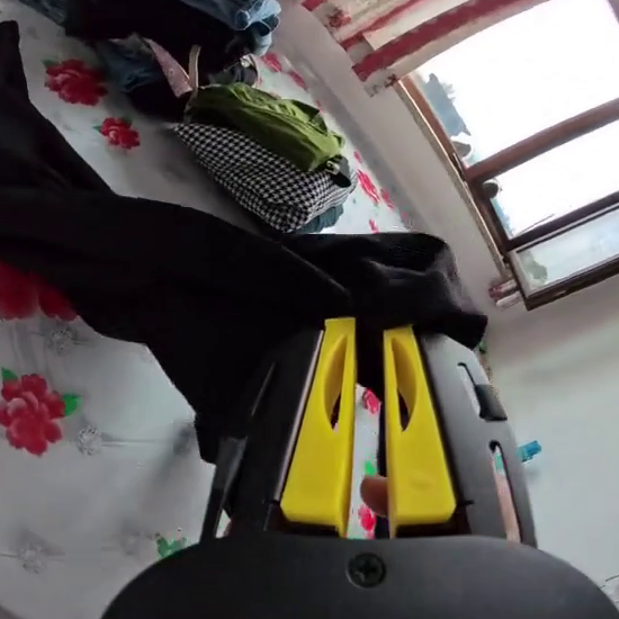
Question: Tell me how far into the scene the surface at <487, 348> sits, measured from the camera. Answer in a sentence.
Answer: Measured from the camera, the surface at <487, 348> is 1944 mm away.

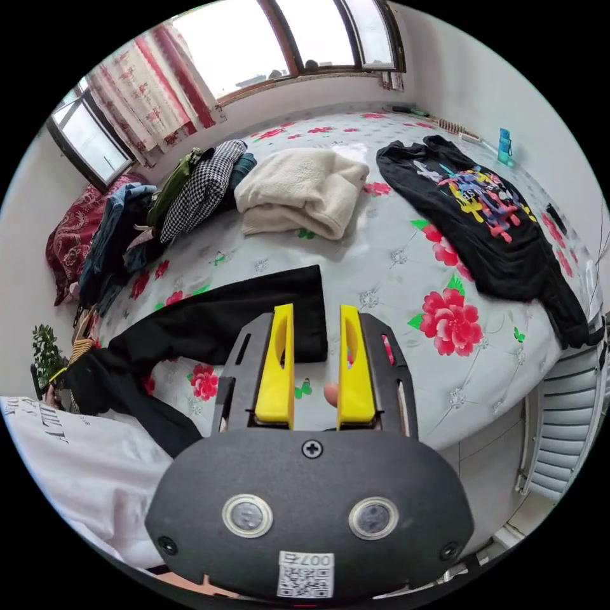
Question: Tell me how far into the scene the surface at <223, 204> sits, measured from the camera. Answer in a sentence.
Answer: Measured from the camera, the surface at <223, 204> is 465 mm away.

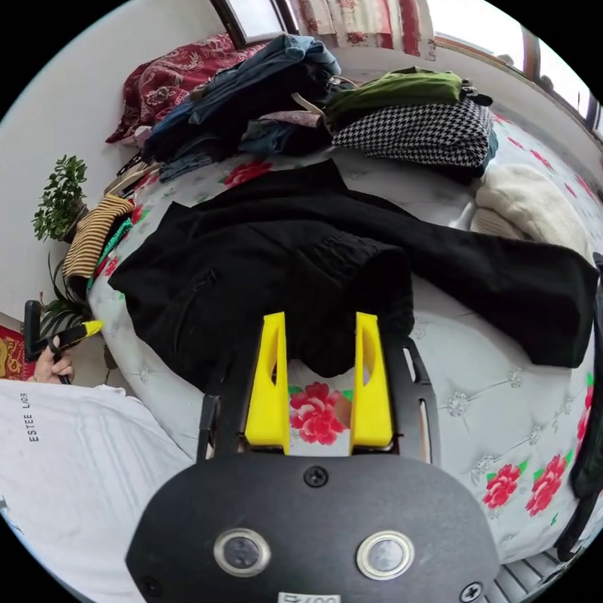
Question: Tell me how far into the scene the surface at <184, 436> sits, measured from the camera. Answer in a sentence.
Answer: Measured from the camera, the surface at <184, 436> is 249 mm away.

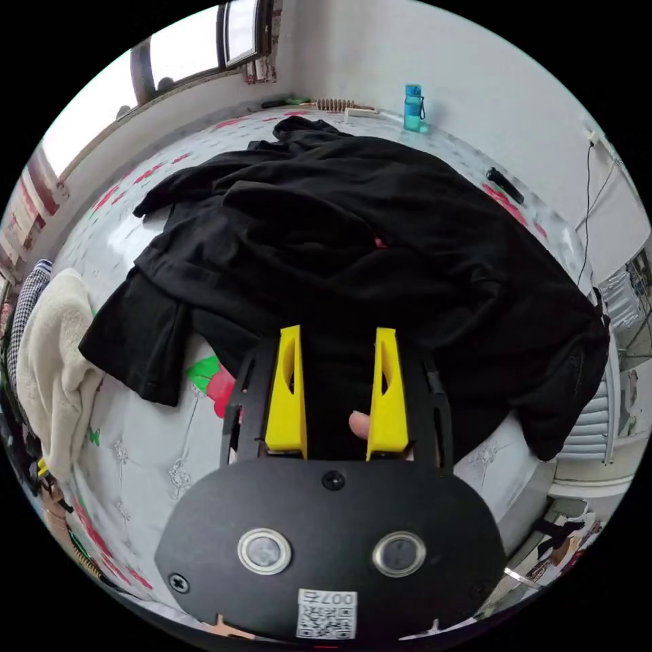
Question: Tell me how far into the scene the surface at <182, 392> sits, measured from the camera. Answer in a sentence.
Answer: Measured from the camera, the surface at <182, 392> is 173 mm away.

